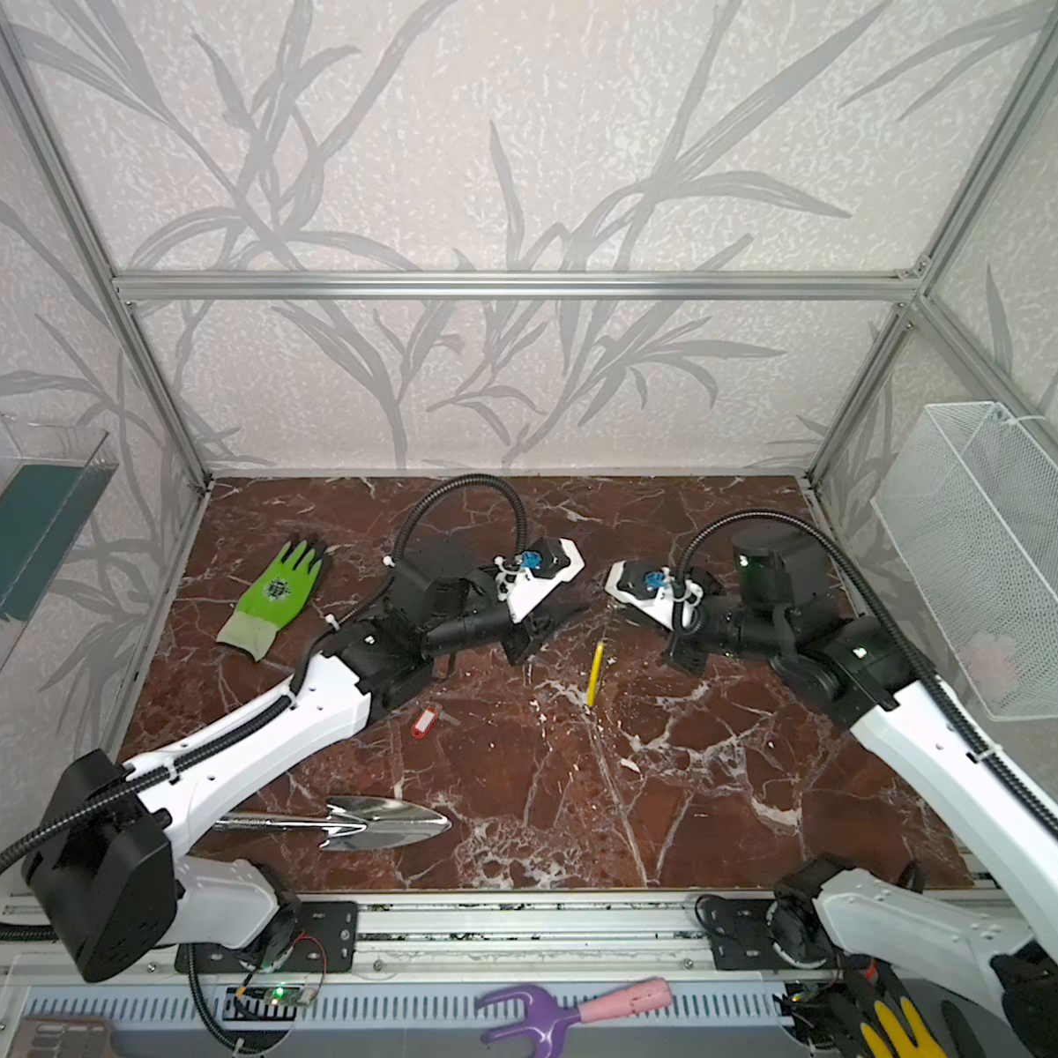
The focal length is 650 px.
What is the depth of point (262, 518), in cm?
117.5
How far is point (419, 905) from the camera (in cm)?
78.8
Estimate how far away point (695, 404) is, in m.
1.173
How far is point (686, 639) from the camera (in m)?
0.636
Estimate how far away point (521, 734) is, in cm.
91.8
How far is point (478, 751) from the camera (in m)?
0.902
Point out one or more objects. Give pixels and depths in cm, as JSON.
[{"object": "small red key cap", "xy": [429, 718], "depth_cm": 92.6}, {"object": "aluminium base rail", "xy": [437, 938], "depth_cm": 76.6}, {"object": "silver garden trowel", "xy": [347, 823], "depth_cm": 83.7}, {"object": "green work glove", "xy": [278, 596], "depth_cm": 104.8}]
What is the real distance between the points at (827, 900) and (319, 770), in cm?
61.2
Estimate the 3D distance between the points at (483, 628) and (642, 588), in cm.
15.6
